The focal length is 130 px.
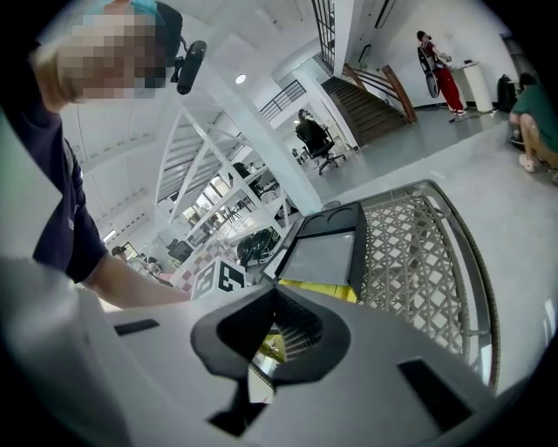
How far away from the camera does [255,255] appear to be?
5.405 feet

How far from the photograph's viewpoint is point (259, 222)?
1.367 meters

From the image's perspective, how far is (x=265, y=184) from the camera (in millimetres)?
2745

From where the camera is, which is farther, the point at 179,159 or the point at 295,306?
the point at 179,159

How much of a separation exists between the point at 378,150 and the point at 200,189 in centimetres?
296.5

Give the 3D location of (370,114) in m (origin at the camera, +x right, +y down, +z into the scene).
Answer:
(2.287, -2.609, 2.362)

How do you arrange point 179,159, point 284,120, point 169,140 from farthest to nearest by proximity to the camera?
point 284,120 → point 179,159 → point 169,140

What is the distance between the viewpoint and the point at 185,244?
260.8 centimetres

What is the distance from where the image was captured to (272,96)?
5.084m

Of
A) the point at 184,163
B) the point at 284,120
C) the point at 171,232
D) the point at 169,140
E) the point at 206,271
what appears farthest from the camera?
the point at 284,120

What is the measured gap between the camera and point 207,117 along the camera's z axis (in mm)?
1157

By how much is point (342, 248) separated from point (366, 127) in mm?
3589

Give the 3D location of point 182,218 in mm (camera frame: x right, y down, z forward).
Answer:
(-4018, -33, 4830)

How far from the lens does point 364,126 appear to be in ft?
7.932

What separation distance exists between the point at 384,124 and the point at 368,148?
3.404 ft

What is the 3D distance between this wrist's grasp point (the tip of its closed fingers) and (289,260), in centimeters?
28.4

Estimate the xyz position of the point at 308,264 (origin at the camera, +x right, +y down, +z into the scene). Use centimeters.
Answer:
(7.6, 11.3, 32.0)

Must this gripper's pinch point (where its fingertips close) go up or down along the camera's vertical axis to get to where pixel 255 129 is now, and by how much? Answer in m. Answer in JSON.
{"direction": "up", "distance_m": 0.956}

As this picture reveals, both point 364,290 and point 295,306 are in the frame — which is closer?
point 295,306

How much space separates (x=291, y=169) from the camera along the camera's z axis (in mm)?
1315

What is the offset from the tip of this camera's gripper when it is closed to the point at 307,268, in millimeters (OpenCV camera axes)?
(79, 68, 204)

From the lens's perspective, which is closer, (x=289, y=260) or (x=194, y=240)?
(x=289, y=260)

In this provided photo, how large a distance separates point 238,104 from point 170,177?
4.740 ft

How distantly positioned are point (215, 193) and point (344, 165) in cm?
684.7

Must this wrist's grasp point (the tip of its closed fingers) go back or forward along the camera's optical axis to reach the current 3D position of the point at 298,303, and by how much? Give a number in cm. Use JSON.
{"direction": "back", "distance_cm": 2.7}

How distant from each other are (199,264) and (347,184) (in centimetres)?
190.0

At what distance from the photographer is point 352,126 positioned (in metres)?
2.221
